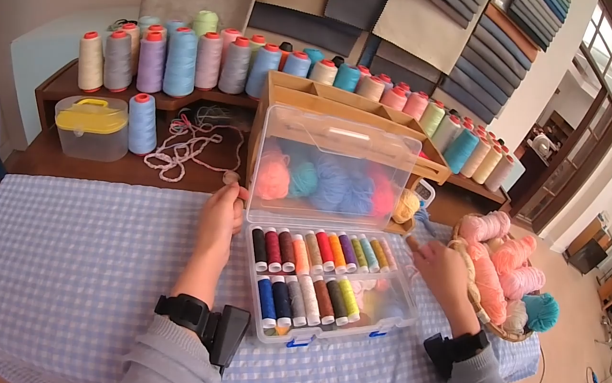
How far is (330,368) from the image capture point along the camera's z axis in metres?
0.321

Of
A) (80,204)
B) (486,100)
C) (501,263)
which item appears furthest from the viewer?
(486,100)

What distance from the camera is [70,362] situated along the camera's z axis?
7.96 inches

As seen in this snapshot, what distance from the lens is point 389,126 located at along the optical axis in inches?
19.95

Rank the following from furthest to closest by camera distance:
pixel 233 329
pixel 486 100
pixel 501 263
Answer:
pixel 486 100 > pixel 501 263 > pixel 233 329

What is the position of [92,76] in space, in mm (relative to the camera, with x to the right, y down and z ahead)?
(-362, -217, 386)

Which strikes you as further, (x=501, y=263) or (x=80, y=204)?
(x=501, y=263)

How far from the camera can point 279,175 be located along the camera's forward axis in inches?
17.24

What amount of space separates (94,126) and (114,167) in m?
0.081

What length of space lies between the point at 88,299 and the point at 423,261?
0.485 m

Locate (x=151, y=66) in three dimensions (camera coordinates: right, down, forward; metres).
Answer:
(-0.255, -0.222, 0.421)

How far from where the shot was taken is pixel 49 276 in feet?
0.835

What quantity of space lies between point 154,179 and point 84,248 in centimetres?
16.4

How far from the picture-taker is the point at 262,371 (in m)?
0.292

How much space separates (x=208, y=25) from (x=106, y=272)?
1.479 ft

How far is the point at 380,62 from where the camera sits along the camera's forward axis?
62.9 centimetres

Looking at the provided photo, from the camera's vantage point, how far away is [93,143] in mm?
405

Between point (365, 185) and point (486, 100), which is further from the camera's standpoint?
point (486, 100)

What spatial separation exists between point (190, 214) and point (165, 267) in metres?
0.095

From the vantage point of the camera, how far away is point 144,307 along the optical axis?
29.3cm

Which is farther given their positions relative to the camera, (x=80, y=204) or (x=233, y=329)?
(x=80, y=204)

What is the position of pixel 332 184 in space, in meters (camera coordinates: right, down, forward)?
(0.042, -0.011, 0.470)

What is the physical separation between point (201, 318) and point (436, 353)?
0.340m
